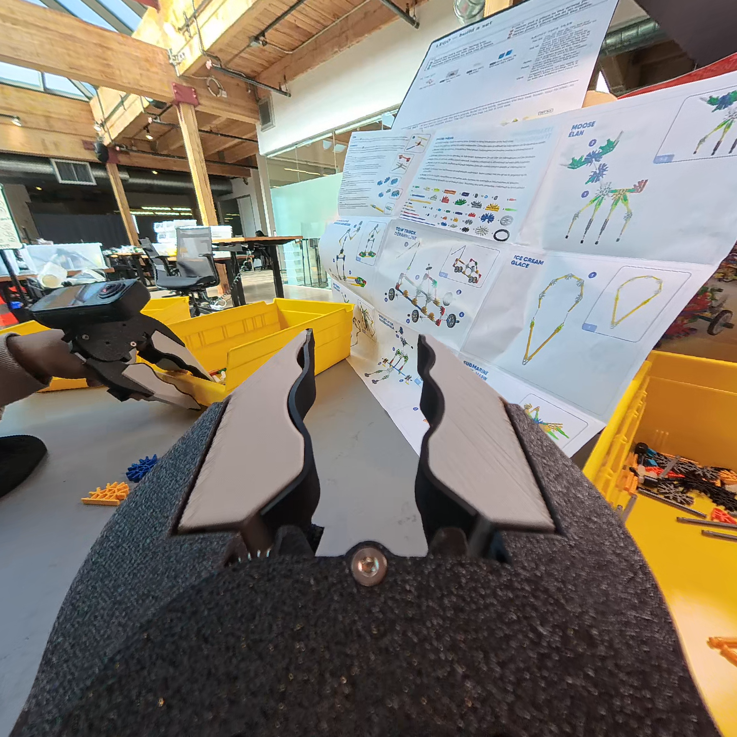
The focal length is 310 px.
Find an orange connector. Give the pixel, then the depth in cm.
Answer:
(107, 493), 29.3 cm

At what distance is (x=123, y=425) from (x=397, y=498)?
0.38 meters

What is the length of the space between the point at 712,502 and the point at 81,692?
39.0 cm

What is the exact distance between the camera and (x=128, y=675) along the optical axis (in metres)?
0.04

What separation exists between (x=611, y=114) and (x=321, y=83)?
538.4cm

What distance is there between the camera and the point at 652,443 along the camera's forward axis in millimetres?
309

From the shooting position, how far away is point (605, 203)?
0.30 m

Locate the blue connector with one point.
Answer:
(142, 467)

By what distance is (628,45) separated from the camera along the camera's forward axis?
2501 millimetres

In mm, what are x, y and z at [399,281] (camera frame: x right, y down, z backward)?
(47, -133, -473)

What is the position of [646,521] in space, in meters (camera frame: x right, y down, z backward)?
(0.217, 0.119, -0.241)

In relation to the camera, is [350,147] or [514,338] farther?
[350,147]

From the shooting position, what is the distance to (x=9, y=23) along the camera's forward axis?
124.41 inches

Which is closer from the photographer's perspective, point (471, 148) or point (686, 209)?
point (686, 209)

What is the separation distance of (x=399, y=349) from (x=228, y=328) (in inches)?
13.49

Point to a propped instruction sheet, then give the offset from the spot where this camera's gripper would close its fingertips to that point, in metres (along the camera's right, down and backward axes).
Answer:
[519, 247], offset (0.180, -0.130, -0.218)

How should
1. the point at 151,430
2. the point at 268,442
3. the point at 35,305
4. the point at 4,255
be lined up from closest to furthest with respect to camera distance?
the point at 268,442, the point at 35,305, the point at 151,430, the point at 4,255

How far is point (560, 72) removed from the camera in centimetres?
37.6

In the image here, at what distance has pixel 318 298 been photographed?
4.64m

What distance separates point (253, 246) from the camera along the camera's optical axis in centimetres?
347.0
